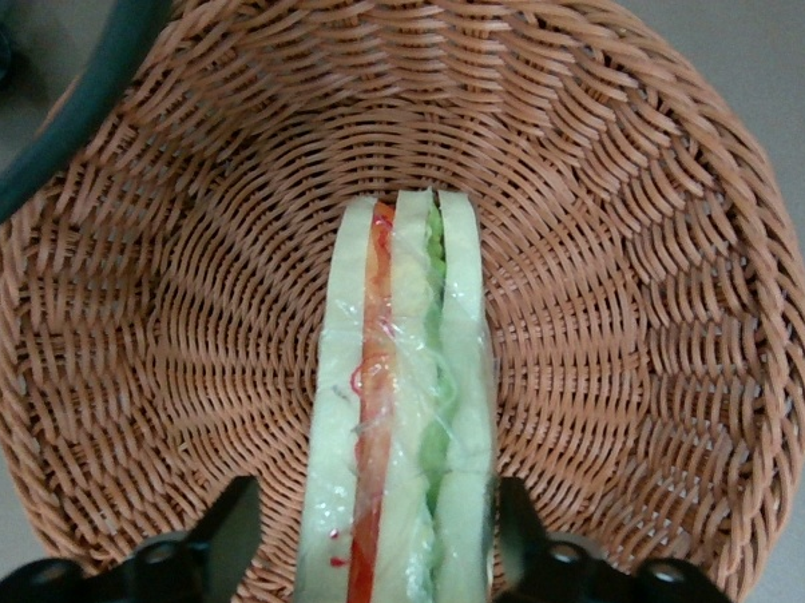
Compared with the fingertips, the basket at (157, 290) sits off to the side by 10.5cm to the left.
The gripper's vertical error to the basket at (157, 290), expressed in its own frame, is 5.7cm up.
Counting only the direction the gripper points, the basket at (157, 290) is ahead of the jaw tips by 7.7cm.
